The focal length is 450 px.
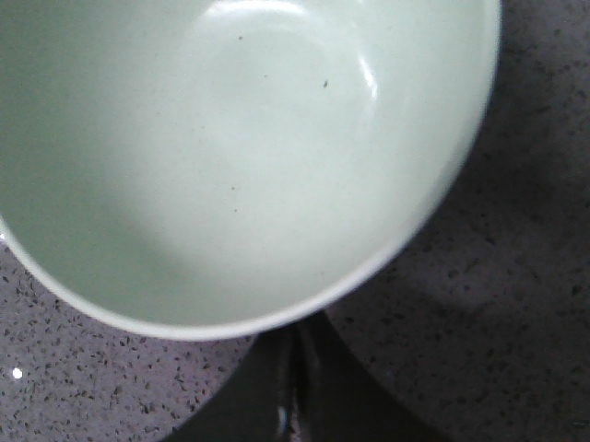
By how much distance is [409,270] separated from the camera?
0.467 feet

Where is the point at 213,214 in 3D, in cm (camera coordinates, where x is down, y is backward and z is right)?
(0.1, -14.2, -2.5)

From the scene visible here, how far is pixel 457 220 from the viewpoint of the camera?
140 mm

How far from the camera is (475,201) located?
5.47 inches

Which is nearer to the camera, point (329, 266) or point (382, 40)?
point (329, 266)

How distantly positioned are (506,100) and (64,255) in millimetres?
132

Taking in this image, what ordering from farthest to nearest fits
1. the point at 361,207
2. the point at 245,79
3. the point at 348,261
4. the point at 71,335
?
the point at 71,335 > the point at 245,79 > the point at 361,207 > the point at 348,261

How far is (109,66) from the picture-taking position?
0.145 metres

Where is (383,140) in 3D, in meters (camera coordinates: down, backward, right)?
(-0.020, -0.132, 0.026)

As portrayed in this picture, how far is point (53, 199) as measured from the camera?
122 millimetres

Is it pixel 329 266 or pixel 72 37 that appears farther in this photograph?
pixel 72 37

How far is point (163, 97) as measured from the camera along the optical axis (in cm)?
15.3

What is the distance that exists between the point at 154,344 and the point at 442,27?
0.449ft

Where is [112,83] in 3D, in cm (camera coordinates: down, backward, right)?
(-4.1, -14.6, -5.7)

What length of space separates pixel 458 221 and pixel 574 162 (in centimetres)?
3.6

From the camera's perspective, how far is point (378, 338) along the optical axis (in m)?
0.143

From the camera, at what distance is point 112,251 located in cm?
12.2

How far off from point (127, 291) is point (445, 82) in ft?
0.294

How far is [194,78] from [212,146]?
0.025 m

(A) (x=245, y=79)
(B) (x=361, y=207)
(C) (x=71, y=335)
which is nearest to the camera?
(B) (x=361, y=207)

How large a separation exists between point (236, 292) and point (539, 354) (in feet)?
0.292

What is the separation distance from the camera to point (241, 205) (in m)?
0.144

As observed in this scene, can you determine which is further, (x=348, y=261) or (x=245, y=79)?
(x=245, y=79)
